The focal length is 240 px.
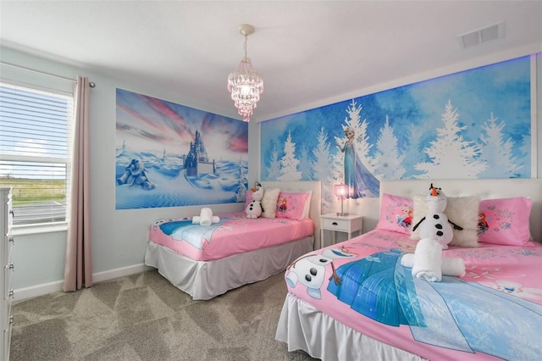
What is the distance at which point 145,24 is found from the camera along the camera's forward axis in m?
1.92

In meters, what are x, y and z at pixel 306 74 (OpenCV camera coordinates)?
(0.40, -1.22, 2.77)

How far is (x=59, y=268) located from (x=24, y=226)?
1.77 feet

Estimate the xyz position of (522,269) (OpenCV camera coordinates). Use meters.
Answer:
(1.42, 0.50, 1.36)

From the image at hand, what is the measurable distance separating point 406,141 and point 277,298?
2303mm

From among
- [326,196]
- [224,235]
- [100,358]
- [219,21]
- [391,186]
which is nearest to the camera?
[100,358]

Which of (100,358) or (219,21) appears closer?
(100,358)

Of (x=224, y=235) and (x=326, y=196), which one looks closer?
(x=224, y=235)

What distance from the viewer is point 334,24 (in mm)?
1900

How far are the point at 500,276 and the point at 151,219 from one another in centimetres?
341

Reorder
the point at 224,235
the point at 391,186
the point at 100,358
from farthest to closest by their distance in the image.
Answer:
the point at 391,186
the point at 224,235
the point at 100,358

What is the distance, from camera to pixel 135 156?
308cm

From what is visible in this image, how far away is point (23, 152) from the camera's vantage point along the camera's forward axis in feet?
7.80

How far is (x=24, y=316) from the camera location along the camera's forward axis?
2037 millimetres

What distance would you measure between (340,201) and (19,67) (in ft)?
12.6

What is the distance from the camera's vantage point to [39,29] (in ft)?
6.61

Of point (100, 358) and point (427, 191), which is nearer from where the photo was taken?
point (100, 358)

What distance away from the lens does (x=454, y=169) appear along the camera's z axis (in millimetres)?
2557

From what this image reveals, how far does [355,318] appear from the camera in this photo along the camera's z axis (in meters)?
1.29

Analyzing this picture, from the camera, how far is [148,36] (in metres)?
2.08

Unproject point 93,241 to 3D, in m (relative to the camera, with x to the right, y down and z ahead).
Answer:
(-2.01, 0.70, 2.73)

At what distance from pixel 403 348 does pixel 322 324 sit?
1.48 feet

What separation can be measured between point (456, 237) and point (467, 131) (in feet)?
3.99
